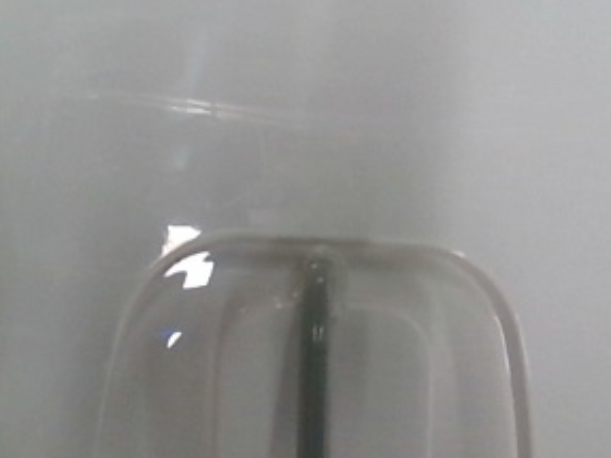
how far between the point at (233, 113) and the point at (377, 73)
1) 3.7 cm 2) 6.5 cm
1
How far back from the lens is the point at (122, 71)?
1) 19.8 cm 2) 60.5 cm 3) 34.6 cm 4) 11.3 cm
1
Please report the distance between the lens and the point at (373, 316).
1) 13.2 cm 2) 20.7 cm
2
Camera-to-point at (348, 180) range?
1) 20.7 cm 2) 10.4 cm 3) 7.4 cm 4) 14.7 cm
1
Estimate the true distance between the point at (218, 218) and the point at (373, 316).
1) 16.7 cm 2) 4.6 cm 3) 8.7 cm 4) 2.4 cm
2
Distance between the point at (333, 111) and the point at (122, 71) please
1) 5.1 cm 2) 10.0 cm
1
